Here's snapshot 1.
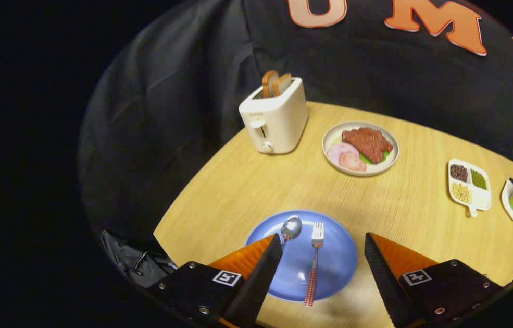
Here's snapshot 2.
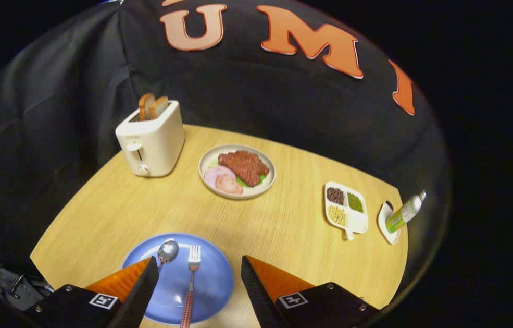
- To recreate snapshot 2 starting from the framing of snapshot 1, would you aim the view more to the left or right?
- Right.
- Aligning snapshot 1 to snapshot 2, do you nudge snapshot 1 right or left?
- Left.
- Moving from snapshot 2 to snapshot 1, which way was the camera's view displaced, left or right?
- Left.
